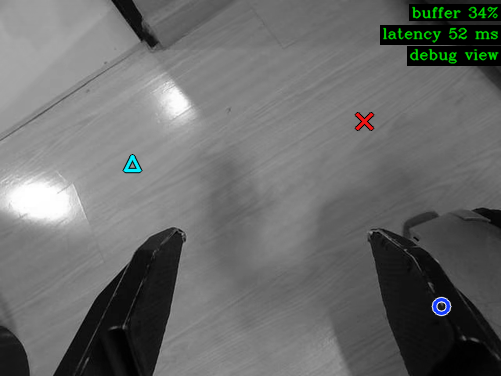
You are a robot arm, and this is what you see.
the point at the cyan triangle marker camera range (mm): 605
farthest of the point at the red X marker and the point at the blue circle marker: point at the red X marker
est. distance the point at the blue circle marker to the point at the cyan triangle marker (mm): 604
